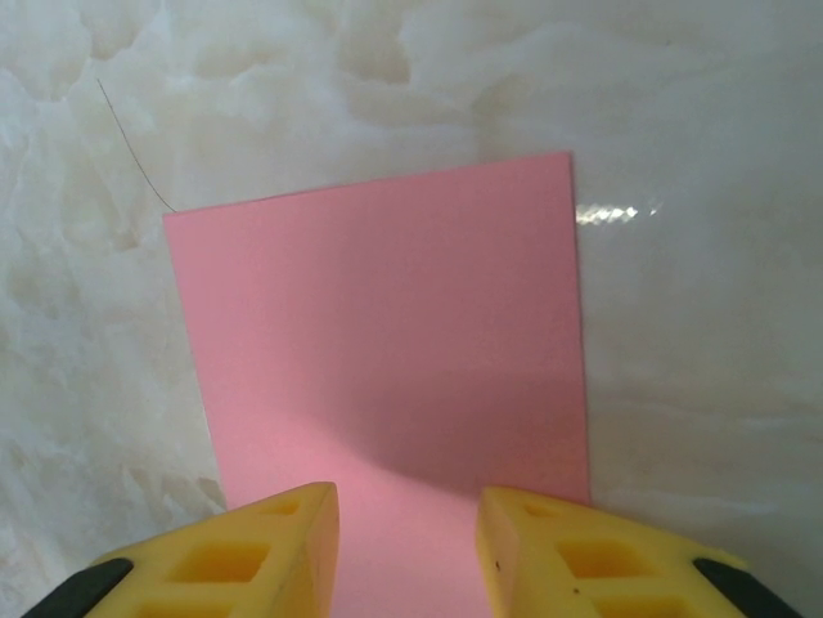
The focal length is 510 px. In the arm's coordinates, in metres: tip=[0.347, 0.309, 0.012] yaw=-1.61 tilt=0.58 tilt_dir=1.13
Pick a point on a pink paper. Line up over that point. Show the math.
Pink paper: at (383, 327)
Going straight down, the gripper lands at: (426, 495)
Gap right in the picture: about -0.008 m
Gap up in the picture: about 0.033 m
Picture right, in the arm's axes = (cos(yaw), sin(yaw)) = (cos(-1.61), sin(-1.61)) = (-0.039, -0.999)
Picture up, in the arm's axes = (-sin(yaw), cos(yaw)) = (0.999, -0.039)
Move = gap right * picture right + gap up * picture up = -0.008 * (-0.039, -0.999) + 0.033 * (0.999, -0.039) = (0.033, 0.007) m
Goal = tip + move = (0.347, 0.309) + (0.033, 0.007) = (0.380, 0.316) m
Distance to move = sqrt(0.033^2 + 0.007^2) = 0.034 m
Lined up to begin with (within 0.02 m)? 0.034 >= 0.02, so no
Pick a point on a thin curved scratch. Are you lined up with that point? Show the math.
Thin curved scratch: at (98, 80)
Going straight down, the gripper lands at: (426, 495)
Gap right in the picture: about -0.085 m
Gap up in the picture: about 0.083 m
Picture right, in the arm's axes = (cos(yaw), sin(yaw)) = (cos(-1.61), sin(-1.61)) = (-0.039, -0.999)
Picture up, in the arm's axes = (-sin(yaw), cos(yaw)) = (0.999, -0.039)
Move = gap right * picture right + gap up * picture up = -0.085 * (-0.039, -0.999) + 0.083 * (0.999, -0.039) = (0.086, 0.082) m
Goal = tip + move = (0.347, 0.309) + (0.086, 0.082) = (0.433, 0.391) m
Distance to move = sqrt(0.086^2 + 0.082^2) = 0.119 m
Lined up (within 0.02 m)? 0.119 >= 0.02, so no
